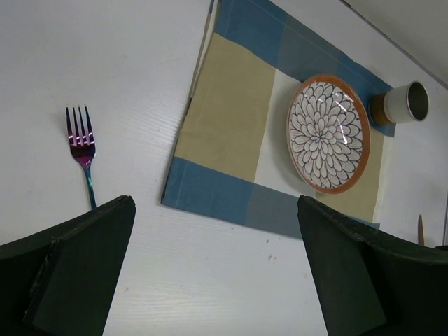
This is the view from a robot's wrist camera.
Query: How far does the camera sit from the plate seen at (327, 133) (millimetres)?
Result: 500
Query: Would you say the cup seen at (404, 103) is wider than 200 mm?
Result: No
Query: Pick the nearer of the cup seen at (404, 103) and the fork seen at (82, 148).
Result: fork
